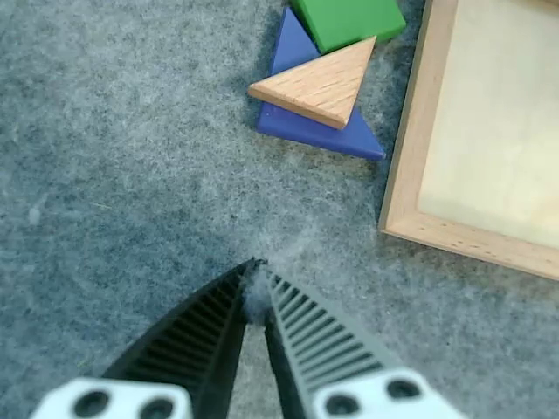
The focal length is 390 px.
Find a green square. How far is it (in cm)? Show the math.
Position in the image: (348, 20)
Edges: (305, 27), (404, 27)
Apparent size = 404 - 305 = 99 px
Actual size ≈ 3.8 cm
Depth = focal length · actual size / apparent size = 390 · 3.8 / 99 = 15.0 cm
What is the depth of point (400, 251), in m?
0.144
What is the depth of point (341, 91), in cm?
13.2
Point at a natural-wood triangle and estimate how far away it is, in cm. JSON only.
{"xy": [318, 82], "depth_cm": 13.2}
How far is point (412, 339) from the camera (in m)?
0.140
